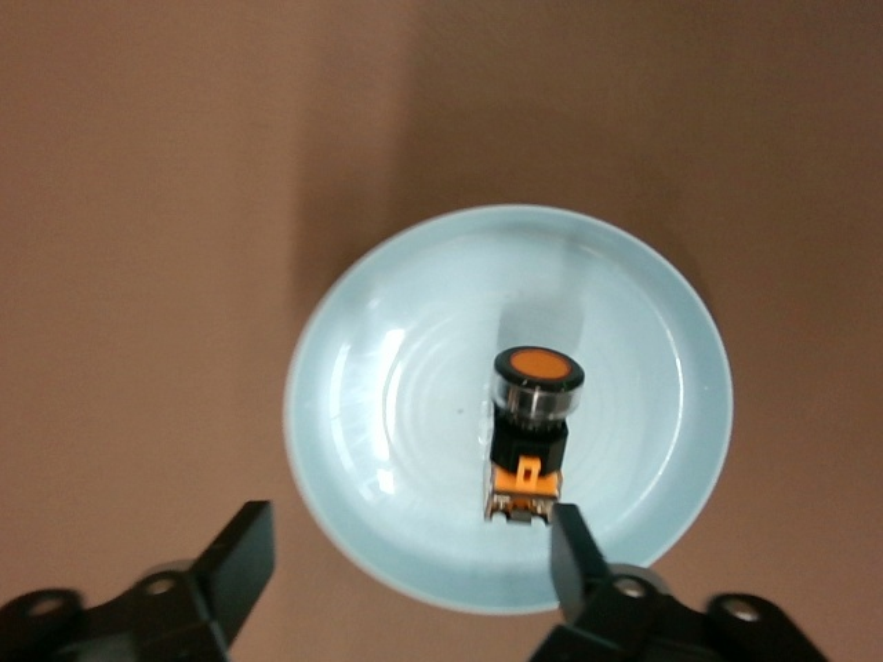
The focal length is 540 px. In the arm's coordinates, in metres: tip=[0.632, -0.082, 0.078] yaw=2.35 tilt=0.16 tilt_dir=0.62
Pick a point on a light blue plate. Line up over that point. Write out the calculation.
Light blue plate: at (414, 414)
Where the gripper would land: (427, 434)
Error right in the picture ~ -0.006 m
Error up in the picture ~ 0.010 m
Picture right, in the arm's axes = (cos(yaw), sin(yaw)) = (cos(2.35), sin(2.35)) = (-0.703, 0.711)
Picture up, in the arm's axes = (-sin(yaw), cos(yaw)) = (-0.711, -0.703)
Move = error right * picture right + error up * picture up = -0.006 * (-0.703, 0.711) + 0.010 * (-0.711, -0.703) = (-0.003, -0.011) m
Target = tip + move = (0.632, -0.082) + (-0.003, -0.011) = (0.629, -0.093) m
Length of the move = sqrt((-0.003)**2 + (-0.011)**2) = 0.011 m
Lined up already (within 0.02 m)? 0.011 < 0.02, so yes
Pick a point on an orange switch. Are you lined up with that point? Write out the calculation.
Orange switch: at (531, 430)
Where the gripper would land: (427, 434)
Error right in the picture ~ 0.041 m
Error up in the picture ~ 0.017 m
Picture right, in the arm's axes = (cos(yaw), sin(yaw)) = (cos(2.35), sin(2.35)) = (-0.703, 0.711)
Picture up, in the arm's axes = (-sin(yaw), cos(yaw)) = (-0.711, -0.703)
Move = error right * picture right + error up * picture up = 0.041 * (-0.703, 0.711) + 0.017 * (-0.711, -0.703) = (-0.041, 0.017) m
Target = tip + move = (0.632, -0.082) + (-0.041, 0.017) = (0.591, -0.065) m
Length of the move = sqrt((-0.041)**2 + 0.017**2) = 0.044 m
Lined up (within 0.02 m)? 0.044 >= 0.02, so no
